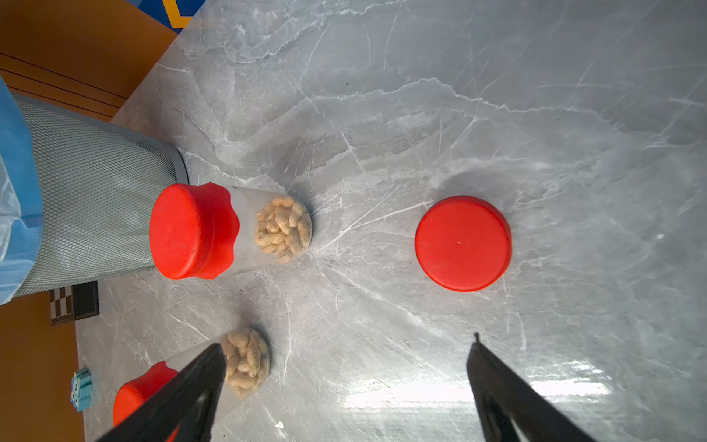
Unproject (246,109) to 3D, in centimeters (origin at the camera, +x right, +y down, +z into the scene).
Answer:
(-13.6, -13.5, 33.9)

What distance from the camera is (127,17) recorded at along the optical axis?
0.399 meters

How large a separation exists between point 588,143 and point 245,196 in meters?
0.257

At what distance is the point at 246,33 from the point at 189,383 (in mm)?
402

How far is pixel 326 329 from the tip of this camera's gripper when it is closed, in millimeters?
188

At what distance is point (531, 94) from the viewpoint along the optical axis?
0.621 ft

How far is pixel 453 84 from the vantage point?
21.6cm

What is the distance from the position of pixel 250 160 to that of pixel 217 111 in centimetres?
10.5

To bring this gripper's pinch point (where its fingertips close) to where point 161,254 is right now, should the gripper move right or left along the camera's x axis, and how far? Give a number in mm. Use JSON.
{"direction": "left", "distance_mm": 137}

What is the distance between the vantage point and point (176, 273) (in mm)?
173

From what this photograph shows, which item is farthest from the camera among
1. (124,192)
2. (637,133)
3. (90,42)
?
(90,42)

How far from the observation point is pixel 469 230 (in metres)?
0.180

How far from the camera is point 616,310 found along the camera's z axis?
16.4 centimetres

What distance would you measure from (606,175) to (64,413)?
40.28 inches

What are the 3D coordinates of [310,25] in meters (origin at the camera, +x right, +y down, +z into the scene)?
(-0.042, -0.209, 0.292)

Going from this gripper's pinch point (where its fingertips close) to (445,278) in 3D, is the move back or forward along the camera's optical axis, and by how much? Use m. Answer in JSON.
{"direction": "forward", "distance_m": 0.092}

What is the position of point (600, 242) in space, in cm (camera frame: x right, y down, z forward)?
(17.4, 1.7, 16.9)

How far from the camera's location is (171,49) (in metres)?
0.438

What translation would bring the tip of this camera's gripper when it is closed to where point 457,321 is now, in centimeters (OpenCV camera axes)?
(9.4, 3.3, 11.4)

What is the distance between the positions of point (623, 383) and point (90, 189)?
52.2cm

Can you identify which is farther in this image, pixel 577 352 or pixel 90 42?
pixel 90 42

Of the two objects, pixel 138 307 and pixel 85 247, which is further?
pixel 138 307

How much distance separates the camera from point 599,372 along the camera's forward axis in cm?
16.8

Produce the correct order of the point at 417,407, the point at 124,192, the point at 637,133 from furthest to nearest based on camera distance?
the point at 124,192
the point at 417,407
the point at 637,133

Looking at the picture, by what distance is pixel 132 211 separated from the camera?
33.4 cm

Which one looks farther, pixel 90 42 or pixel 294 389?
pixel 90 42

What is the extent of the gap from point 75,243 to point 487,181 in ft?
1.470
